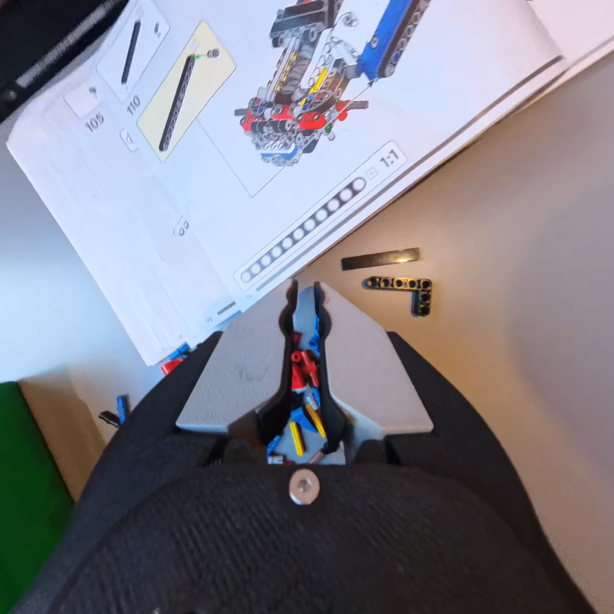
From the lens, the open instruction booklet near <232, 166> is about 15.2 centimeters away.
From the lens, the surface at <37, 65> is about 18.4 centimeters away.
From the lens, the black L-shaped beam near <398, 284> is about 16.2 centimeters away.
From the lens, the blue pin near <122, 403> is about 18.1 centimeters away.
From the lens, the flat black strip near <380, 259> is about 16.5 centimeters away.
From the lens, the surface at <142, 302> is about 17.8 centimeters away.
